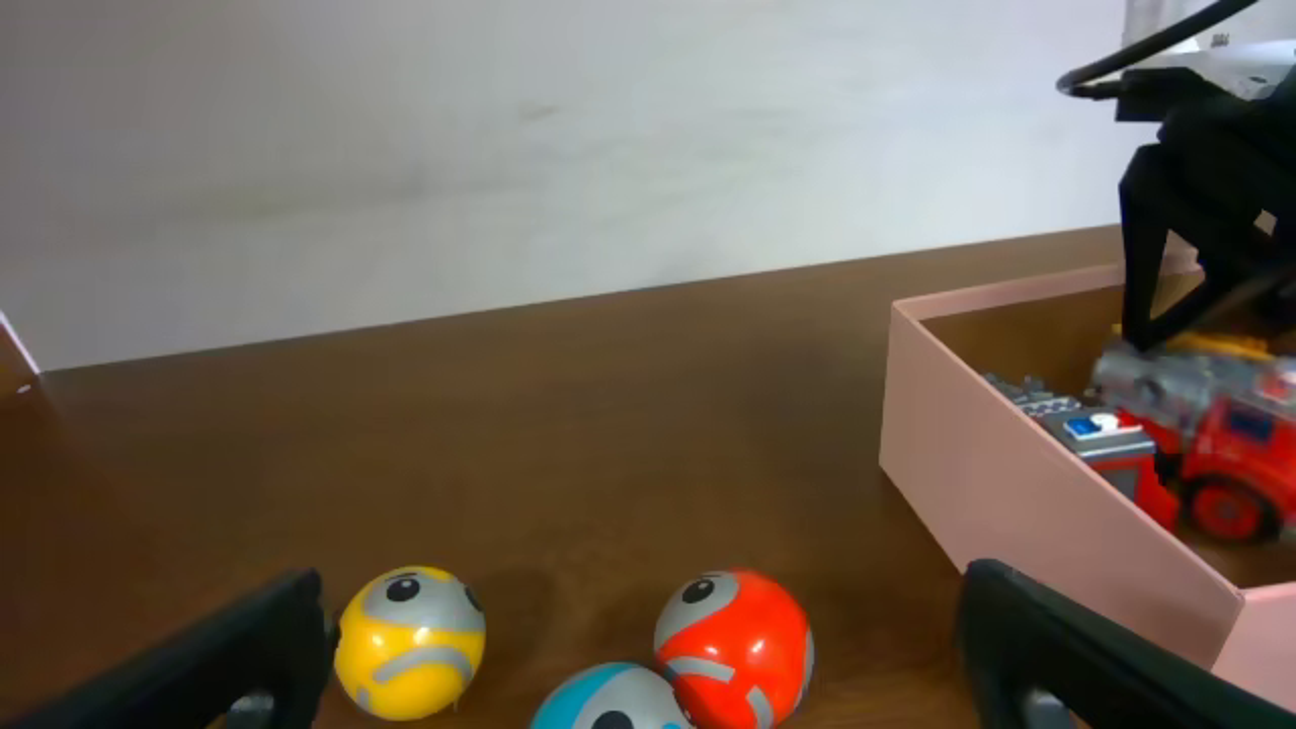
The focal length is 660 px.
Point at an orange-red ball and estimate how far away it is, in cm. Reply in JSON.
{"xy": [732, 638], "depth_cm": 22.4}
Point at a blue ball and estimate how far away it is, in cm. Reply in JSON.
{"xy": [614, 697], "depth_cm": 20.4}
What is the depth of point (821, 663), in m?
0.272
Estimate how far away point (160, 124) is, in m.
0.530
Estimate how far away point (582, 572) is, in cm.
33.1
